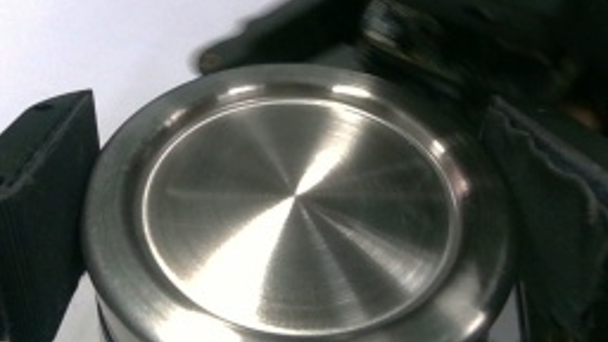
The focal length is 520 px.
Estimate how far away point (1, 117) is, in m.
0.32
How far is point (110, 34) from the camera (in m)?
0.37
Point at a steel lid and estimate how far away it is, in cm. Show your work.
Position in the image: (295, 214)
Endpoints: (86, 256), (507, 256)
Apparent span = 507 − 86 = 421 px
Real span ≈ 6.6 cm
Depth = focal length × real span ÷ apparent span = 520 × 6.6 ÷ 421 = 8.2 cm
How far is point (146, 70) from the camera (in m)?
0.35
